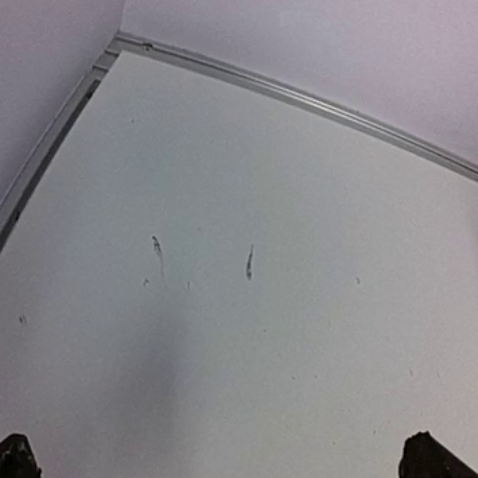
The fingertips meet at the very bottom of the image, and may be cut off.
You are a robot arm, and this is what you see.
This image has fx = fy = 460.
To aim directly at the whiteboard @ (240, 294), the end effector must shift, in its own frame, down.
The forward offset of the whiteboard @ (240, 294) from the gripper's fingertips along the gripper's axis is 18.1 centimetres.
